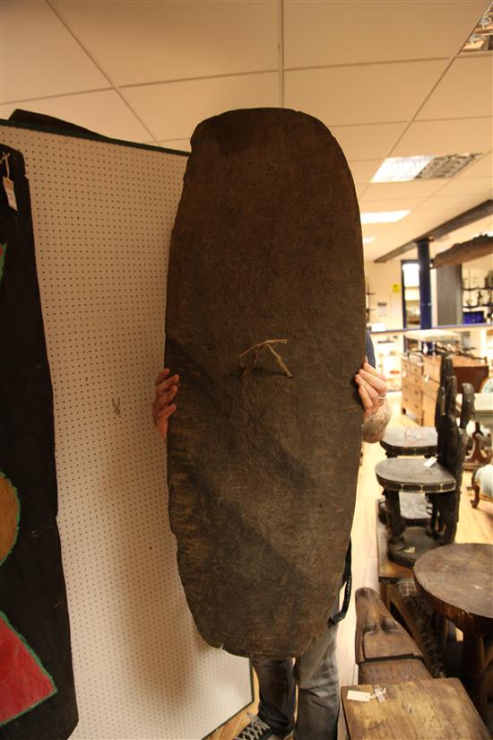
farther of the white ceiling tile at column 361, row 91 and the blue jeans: The white ceiling tile
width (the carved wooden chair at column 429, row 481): 0.33 m
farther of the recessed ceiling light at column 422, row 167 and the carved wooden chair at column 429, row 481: The recessed ceiling light
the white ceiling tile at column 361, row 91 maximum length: 0.62 m
